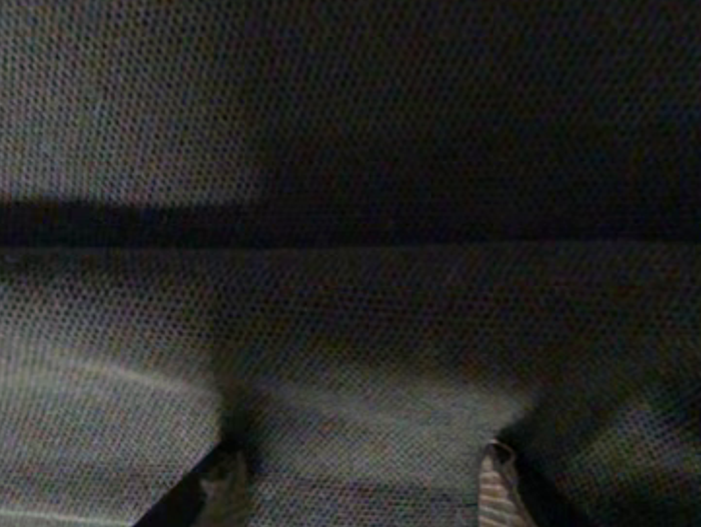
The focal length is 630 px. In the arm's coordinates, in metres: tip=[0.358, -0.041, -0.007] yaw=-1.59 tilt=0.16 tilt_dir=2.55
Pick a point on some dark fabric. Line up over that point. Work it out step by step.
Dark fabric: pixel (263, 154)
Where the gripper would land: (364, 467)
Offset right in the picture: about -0.013 m
Offset up in the picture: about 0.049 m
Picture right, in the arm's axes = (cos(yaw), sin(yaw)) = (cos(-1.59), sin(-1.59)) = (-0.019, -1.000)
Picture up, in the arm's axes = (-sin(yaw), cos(yaw)) = (1.000, -0.019)
Move = offset right * picture right + offset up * picture up = -0.013 * (-0.019, -1.000) + 0.049 * (1.000, -0.019) = (0.049, 0.012) m
Goal = tip + move = (0.358, -0.041) + (0.049, 0.012) = (0.407, -0.029) m
Distance to move = sqrt(0.049^2 + 0.012^2) = 0.050 m
Lined up already (within 0.02 m)? 0.050 >= 0.02, so no
